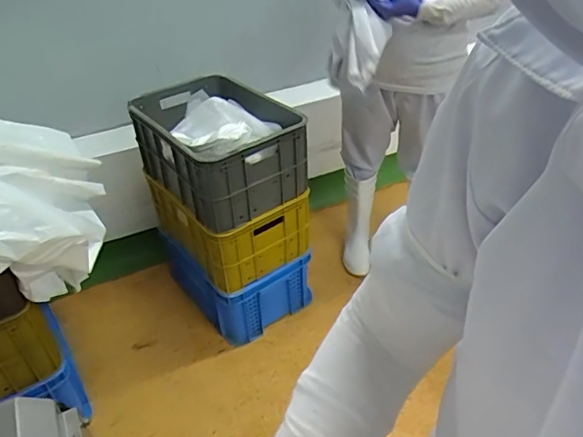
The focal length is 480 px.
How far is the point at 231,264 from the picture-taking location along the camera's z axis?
140.0 centimetres

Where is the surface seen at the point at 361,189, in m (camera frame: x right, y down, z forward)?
(0.271, -0.112, 1.840)

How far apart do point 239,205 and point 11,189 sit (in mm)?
541

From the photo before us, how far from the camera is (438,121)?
0.297m

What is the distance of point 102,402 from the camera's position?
146.8cm

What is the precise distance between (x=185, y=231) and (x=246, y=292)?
0.273 meters

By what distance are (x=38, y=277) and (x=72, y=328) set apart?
633 mm

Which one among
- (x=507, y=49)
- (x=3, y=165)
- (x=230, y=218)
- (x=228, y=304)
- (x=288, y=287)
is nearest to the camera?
(x=507, y=49)

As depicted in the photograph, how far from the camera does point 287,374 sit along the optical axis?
1.535m

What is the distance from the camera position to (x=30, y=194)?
1096 mm

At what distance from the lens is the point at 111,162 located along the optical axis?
1406 mm

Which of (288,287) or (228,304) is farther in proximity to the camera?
(288,287)

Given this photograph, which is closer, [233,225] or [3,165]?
[3,165]

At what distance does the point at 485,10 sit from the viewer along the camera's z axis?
1.304 metres

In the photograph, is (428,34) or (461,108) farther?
(428,34)

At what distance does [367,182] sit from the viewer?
180.0 centimetres

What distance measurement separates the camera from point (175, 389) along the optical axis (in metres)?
1.511

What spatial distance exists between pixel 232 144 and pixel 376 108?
649 mm

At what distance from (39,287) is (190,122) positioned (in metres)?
0.564

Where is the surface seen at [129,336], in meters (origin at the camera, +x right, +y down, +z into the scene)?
(-0.570, 0.412, 1.677)

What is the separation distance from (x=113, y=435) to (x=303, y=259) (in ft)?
2.544

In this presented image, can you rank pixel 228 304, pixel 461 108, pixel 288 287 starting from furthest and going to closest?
1. pixel 288 287
2. pixel 228 304
3. pixel 461 108

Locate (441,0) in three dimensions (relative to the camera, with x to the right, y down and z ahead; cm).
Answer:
(38.2, -55.7, 122.0)
